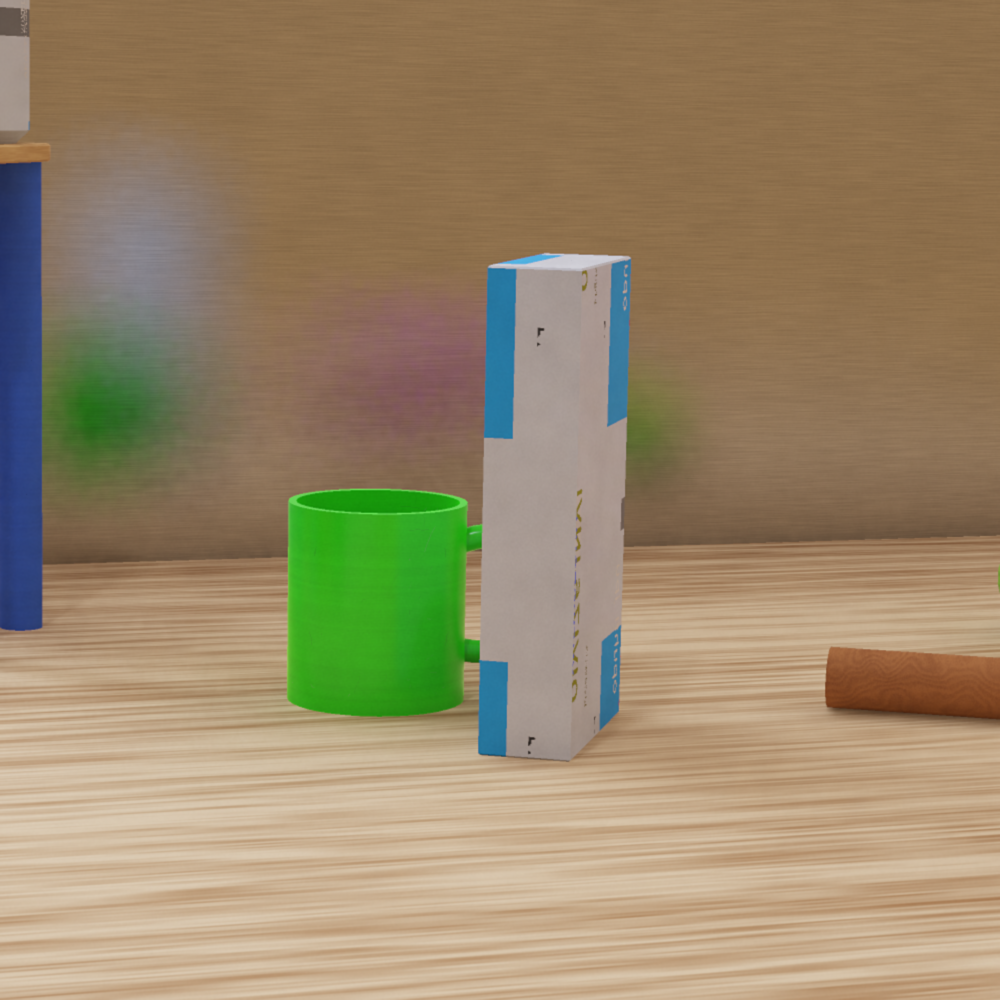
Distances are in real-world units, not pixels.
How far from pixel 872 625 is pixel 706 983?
57.4 cm

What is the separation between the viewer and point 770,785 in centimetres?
104.1

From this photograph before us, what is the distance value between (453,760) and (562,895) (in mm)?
183

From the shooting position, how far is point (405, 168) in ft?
4.975

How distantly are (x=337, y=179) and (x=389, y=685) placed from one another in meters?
0.441

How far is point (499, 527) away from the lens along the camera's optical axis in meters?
1.065

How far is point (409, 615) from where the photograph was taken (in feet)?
3.737

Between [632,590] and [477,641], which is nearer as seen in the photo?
[477,641]

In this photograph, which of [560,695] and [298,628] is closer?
[560,695]

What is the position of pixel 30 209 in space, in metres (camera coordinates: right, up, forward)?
(-0.211, 0.131, 1.281)

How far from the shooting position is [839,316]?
1.605m

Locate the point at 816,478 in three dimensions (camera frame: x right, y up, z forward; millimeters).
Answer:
(179, 12, 1615)

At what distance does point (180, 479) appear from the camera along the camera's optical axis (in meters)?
1.503

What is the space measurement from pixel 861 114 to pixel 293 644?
1.924 ft

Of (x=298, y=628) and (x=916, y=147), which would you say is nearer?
(x=298, y=628)

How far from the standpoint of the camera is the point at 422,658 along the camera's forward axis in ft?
3.755

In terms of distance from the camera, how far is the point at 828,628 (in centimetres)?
135.3

